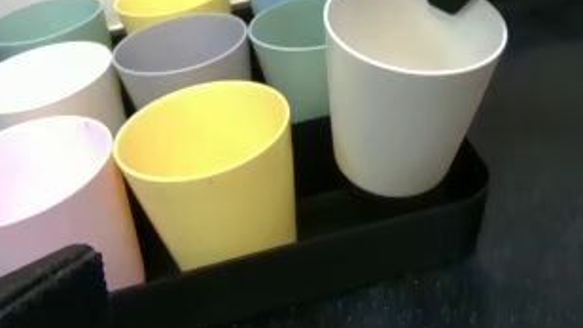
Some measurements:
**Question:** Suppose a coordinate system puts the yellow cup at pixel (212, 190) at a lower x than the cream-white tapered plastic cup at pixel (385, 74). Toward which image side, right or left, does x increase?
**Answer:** right

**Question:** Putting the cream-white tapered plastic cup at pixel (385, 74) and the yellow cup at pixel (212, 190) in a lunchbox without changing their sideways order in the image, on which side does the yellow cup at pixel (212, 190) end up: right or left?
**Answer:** left

